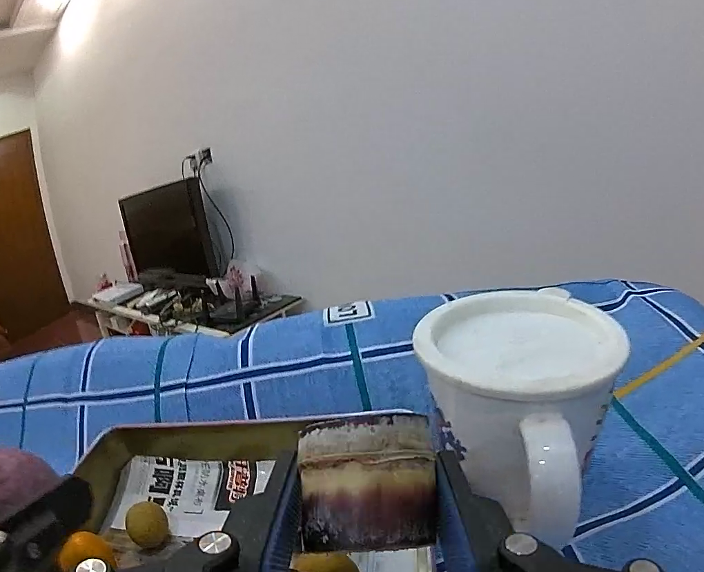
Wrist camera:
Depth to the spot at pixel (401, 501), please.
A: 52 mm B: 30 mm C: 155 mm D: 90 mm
D
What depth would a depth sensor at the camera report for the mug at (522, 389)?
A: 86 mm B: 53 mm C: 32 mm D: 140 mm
D
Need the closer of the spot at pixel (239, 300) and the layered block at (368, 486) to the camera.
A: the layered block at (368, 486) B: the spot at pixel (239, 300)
A
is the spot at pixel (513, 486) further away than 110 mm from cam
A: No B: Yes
B
